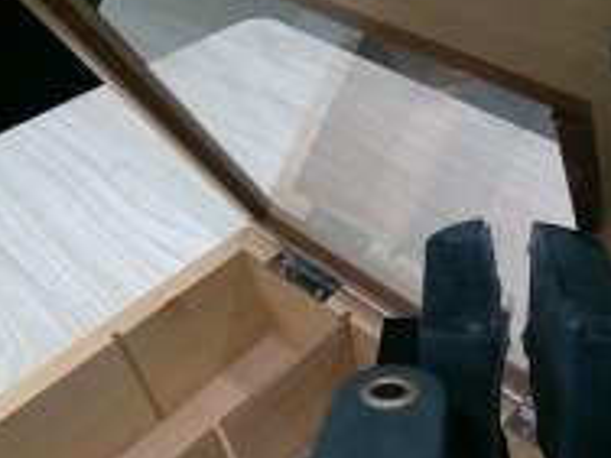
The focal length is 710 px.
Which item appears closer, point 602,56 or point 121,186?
point 602,56

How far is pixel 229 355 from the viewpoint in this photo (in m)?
0.374

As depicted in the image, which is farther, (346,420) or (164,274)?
(164,274)

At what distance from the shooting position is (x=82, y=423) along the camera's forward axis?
1.070ft

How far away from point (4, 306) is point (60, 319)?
0.038 metres

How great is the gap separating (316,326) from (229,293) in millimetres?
46

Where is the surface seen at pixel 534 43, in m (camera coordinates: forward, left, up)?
(0.073, -0.024, 0.020)

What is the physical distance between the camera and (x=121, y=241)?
1.566ft

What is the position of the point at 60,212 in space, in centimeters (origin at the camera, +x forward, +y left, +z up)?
(51.0, 15.8, 1.1)

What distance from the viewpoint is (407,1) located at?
82 mm

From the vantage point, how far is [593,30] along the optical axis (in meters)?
0.066

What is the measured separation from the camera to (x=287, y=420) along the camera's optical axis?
1.001 ft

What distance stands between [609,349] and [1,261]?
466mm

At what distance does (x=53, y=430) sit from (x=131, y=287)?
137 millimetres

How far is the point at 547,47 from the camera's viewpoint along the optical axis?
0.072m

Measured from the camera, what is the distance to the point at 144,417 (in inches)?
13.86

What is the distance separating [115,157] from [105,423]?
0.255 m

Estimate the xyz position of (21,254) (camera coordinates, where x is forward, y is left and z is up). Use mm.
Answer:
(485, 173, -16)

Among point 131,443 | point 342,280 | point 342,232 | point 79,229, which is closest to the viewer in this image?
point 342,232

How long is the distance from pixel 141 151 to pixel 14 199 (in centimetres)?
8.8

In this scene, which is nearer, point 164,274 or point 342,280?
point 342,280

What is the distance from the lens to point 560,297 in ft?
0.262

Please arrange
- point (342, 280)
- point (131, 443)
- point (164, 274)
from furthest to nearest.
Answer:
point (164, 274), point (131, 443), point (342, 280)
